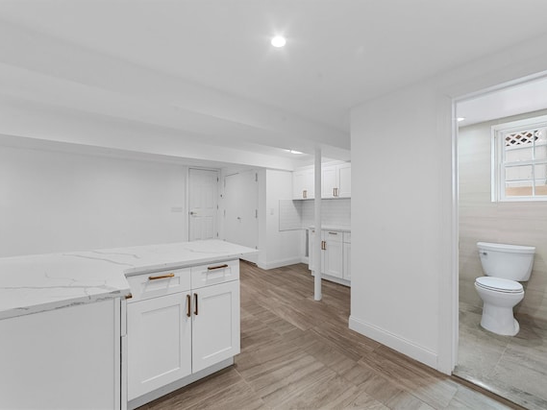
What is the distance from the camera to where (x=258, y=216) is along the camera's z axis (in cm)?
529

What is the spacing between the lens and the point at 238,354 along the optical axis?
216cm

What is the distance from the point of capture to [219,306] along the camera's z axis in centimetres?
190

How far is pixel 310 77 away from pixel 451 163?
1.29 m

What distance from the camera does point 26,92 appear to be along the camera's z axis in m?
2.23

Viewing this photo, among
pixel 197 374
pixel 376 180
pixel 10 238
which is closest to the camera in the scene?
pixel 197 374

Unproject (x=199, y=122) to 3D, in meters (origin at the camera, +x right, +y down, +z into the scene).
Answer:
(-0.85, -0.96, 2.92)

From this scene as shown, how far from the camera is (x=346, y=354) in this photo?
83.9 inches

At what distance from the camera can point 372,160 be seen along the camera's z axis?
2.39 metres

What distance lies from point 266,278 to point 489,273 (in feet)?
10.2

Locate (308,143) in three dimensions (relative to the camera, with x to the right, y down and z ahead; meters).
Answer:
(0.47, -0.81, 3.27)

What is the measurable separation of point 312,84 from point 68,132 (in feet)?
9.43

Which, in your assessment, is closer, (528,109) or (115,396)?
(115,396)

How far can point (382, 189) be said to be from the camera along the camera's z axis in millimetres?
2305

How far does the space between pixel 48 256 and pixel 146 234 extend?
313 centimetres

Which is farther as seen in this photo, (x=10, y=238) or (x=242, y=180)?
(x=242, y=180)

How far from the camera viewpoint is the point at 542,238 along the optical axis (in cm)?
244

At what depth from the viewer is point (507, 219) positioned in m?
2.68

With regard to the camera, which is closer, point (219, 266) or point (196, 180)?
point (219, 266)

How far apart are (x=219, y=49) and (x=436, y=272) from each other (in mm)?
2296

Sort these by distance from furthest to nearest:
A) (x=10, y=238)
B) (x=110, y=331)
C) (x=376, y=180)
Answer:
1. (x=10, y=238)
2. (x=376, y=180)
3. (x=110, y=331)

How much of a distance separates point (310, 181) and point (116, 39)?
392 centimetres

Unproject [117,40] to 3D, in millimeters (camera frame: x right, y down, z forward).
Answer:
(-990, -1050, 1626)
